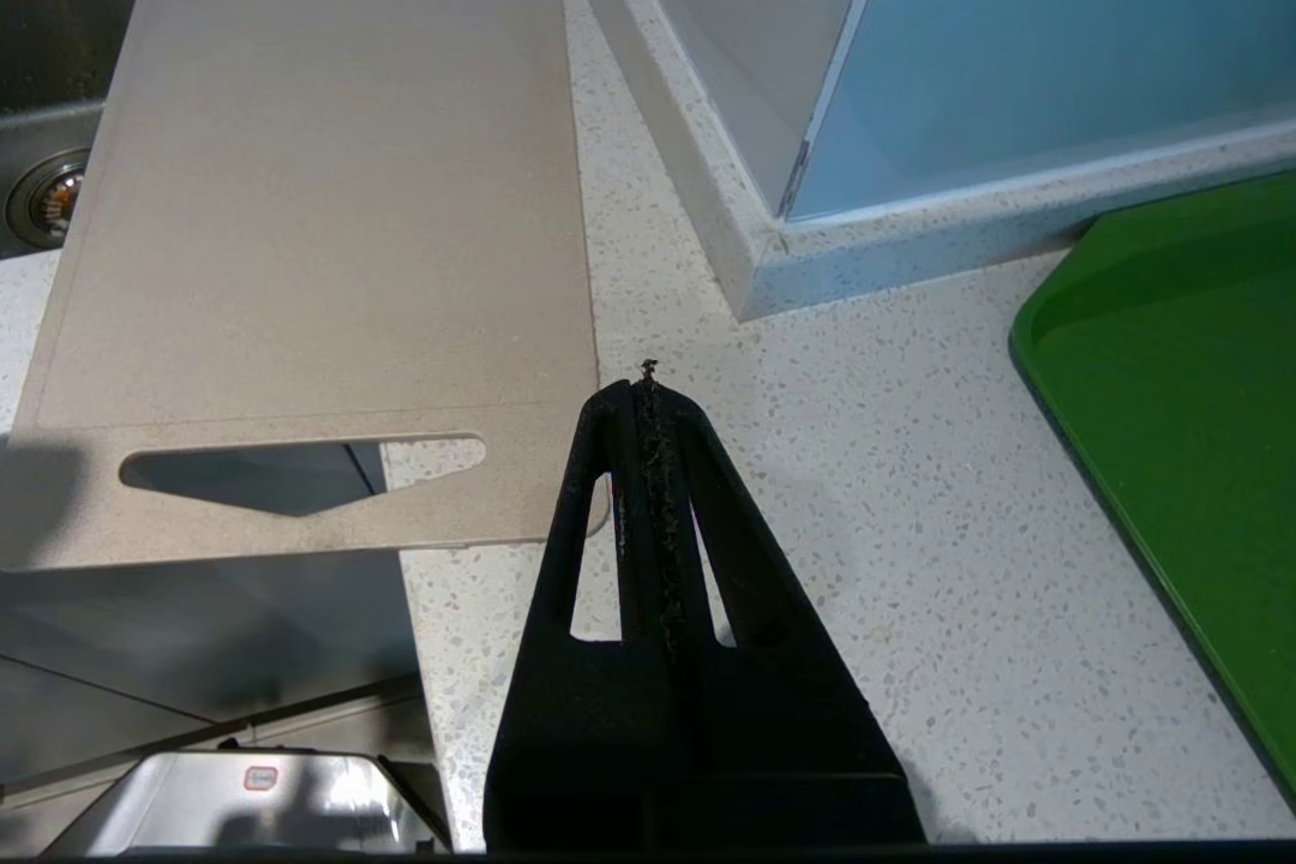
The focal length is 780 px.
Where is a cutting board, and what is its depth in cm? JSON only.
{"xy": [321, 289], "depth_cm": 36.9}
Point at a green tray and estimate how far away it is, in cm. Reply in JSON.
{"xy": [1174, 322], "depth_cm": 36.9}
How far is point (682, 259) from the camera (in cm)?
38.1
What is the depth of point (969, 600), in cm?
30.4
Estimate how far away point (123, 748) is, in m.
0.953
